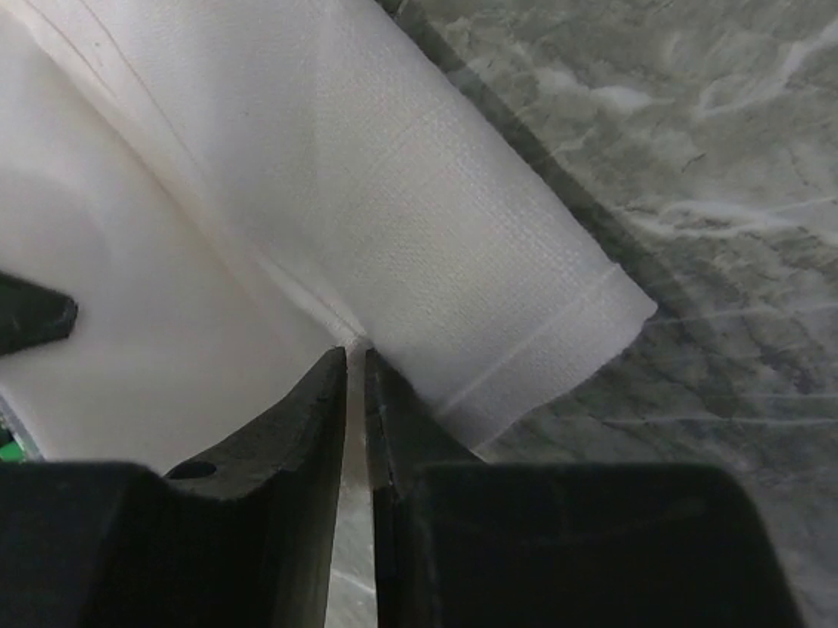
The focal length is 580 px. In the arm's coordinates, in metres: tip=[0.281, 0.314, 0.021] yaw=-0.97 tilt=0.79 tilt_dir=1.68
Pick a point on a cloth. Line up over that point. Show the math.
Cloth: at (188, 134)
Where the gripper would land: (379, 348)
Gap right in the image: about -0.048 m
Gap up in the image: about 0.052 m
Image right, in the arm's axes = (cos(yaw), sin(yaw)) = (cos(-0.97), sin(-0.97)) = (0.565, -0.825)
Image up, in the arm's axes = (-sin(yaw), cos(yaw)) = (0.825, 0.565)
Move = gap right * image right + gap up * image up = -0.048 * (0.565, -0.825) + 0.052 * (0.825, 0.565) = (0.016, 0.069) m
New position = tip + move = (0.281, 0.314) + (0.016, 0.069) = (0.297, 0.383) m
Distance to move = sqrt(0.016^2 + 0.069^2) = 0.071 m
Lined up already (within 0.02 m)? 0.071 >= 0.02, so no
